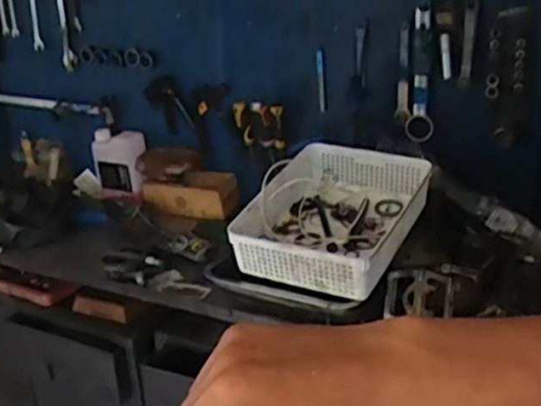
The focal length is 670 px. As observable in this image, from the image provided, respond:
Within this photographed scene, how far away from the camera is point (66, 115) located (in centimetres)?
167.5

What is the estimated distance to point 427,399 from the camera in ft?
1.002

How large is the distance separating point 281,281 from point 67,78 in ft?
3.038

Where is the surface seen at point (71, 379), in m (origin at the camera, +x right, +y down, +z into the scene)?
(-0.432, 0.382, 1.446)

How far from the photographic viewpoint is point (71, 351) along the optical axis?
1.397 metres

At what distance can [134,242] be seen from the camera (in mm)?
1484

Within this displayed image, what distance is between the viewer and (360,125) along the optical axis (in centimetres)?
136.6

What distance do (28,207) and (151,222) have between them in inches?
12.22

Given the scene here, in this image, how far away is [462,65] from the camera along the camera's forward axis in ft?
4.194

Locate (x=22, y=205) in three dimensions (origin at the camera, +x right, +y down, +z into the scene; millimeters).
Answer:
(-582, 5, 1564)

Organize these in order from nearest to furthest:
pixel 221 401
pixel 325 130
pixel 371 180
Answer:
pixel 221 401 → pixel 371 180 → pixel 325 130

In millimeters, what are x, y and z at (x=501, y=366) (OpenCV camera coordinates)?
(109, 77, 319)

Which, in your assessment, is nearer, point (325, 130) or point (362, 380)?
point (362, 380)

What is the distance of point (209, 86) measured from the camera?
1.538 metres

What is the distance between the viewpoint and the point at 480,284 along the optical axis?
1.075 m

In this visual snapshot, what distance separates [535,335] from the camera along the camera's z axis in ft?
1.111

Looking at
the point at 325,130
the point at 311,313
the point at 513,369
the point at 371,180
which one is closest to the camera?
the point at 513,369

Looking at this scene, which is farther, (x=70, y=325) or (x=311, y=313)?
(x=70, y=325)

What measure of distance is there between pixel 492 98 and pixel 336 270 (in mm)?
514

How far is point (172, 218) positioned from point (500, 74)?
80.2cm

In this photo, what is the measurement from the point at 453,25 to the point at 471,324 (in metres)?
1.049

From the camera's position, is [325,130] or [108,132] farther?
[108,132]

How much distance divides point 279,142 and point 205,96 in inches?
8.67
